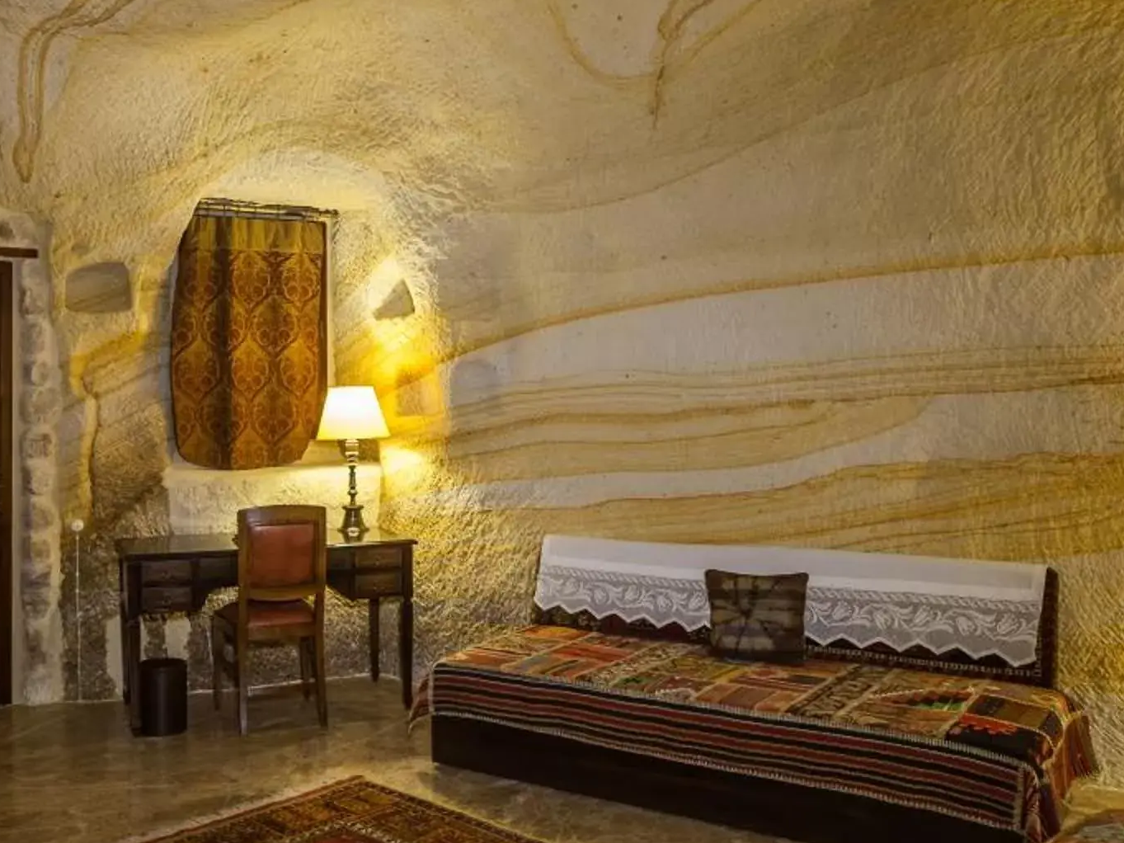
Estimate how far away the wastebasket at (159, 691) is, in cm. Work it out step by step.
Opposite edges: (162, 656), (162, 736)
Physical size ≈ 31.7 cm
Size in pixels = 736 − 656 = 80 px
Focal length ≈ 1140 px
Distance = focal length × physical size ÷ size in pixels = 1140 × 31.7 ÷ 80 = 451.7 cm
